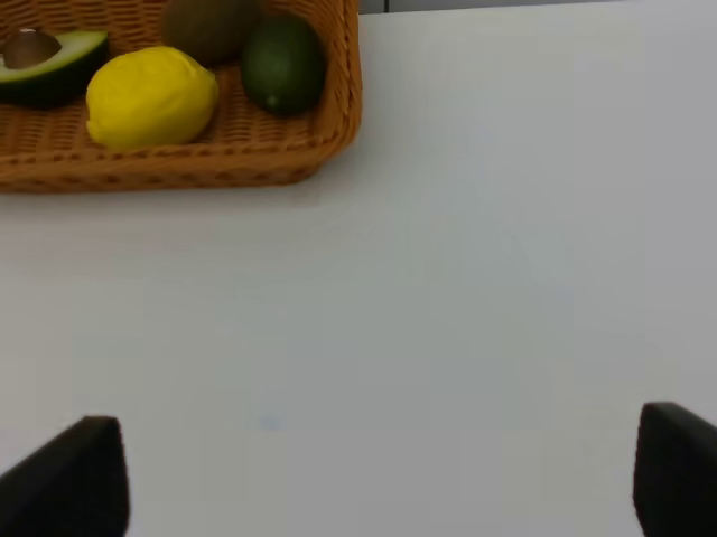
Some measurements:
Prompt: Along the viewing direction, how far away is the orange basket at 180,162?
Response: Relative to the camera, the orange basket at 180,162 sits at a depth of 41 cm.

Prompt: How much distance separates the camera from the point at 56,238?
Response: The depth at the point at 56,238 is 46 cm.

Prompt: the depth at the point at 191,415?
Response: The z-distance from the camera to the point at 191,415 is 40 cm.

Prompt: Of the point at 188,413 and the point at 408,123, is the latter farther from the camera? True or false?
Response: true

